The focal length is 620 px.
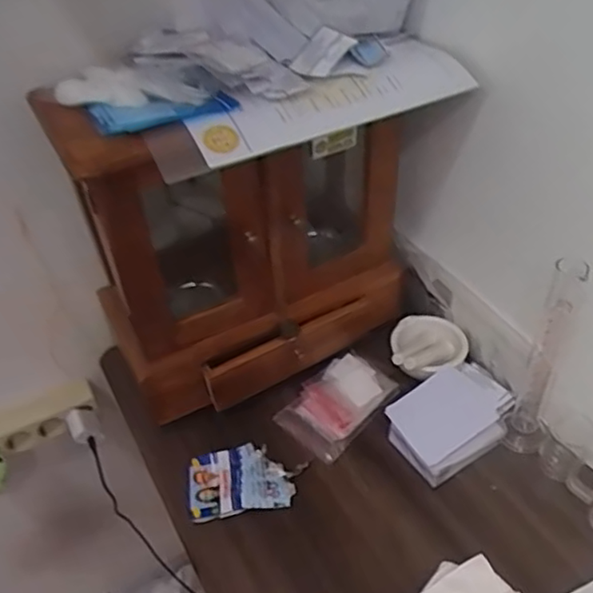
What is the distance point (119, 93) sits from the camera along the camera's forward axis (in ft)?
1.981

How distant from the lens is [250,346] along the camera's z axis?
79.0 centimetres

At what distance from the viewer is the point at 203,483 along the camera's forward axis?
2.477ft

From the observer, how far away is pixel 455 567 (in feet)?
2.131

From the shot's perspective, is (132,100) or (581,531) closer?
(132,100)

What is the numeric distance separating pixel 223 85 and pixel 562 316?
0.428 m

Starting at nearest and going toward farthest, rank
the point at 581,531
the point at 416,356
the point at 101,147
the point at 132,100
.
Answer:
the point at 101,147, the point at 132,100, the point at 581,531, the point at 416,356

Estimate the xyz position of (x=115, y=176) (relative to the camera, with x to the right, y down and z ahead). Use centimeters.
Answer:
(-16.2, -10.7, 55.5)

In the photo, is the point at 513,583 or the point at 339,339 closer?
the point at 513,583

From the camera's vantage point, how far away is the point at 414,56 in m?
0.660

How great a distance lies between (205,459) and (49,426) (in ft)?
0.993

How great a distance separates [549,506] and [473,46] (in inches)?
20.32

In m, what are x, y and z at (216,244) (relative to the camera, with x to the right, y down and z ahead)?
(-0.111, -0.072, 0.872)

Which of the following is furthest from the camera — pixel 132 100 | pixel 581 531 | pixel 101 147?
pixel 581 531

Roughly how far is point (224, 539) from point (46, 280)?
41.9cm

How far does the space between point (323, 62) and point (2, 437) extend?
2.251ft

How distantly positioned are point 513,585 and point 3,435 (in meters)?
0.694

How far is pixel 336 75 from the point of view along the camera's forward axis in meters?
0.617

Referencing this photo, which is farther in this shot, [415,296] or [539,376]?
[415,296]

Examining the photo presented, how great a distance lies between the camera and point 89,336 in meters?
0.916

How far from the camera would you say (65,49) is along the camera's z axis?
0.776 m

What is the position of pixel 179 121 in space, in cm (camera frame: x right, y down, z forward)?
(-10.8, -16.2, 57.5)

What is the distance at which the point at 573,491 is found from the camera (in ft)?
2.323
